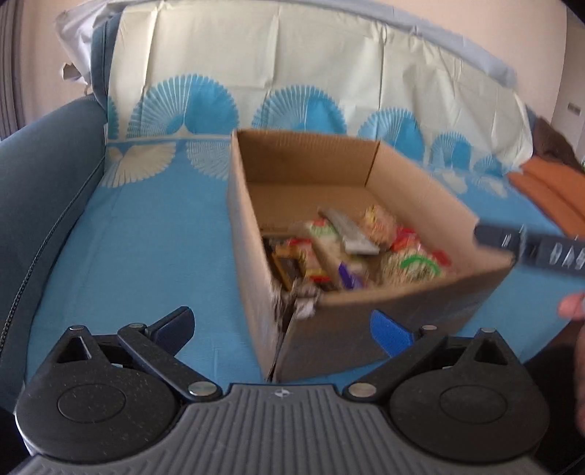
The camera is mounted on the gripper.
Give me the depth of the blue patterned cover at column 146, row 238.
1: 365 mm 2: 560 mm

1: 365 mm

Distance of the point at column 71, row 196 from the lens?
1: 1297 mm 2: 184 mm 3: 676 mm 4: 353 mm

4: 353 mm

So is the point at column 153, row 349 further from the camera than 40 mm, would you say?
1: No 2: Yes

2: Yes

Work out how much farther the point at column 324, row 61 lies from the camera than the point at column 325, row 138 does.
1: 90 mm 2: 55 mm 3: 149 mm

3: 149 mm

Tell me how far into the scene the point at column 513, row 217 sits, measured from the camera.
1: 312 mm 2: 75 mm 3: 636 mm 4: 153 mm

3: 636 mm

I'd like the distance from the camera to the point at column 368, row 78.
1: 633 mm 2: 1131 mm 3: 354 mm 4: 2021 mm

1: 633 mm

